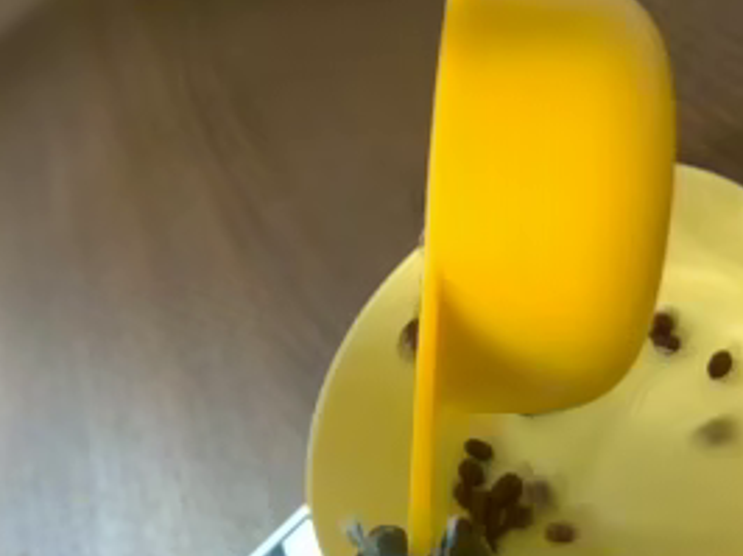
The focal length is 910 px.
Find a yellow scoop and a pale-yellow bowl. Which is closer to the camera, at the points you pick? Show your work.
Yellow scoop: pixel (554, 115), depth ≈ 10.8 cm
Pale-yellow bowl: pixel (699, 512), depth ≈ 20.0 cm
Compare the depths: 10.8 < 20.0
Answer: yellow scoop
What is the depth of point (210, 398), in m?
0.381
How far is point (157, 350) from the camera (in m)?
0.421
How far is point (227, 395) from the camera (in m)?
0.376
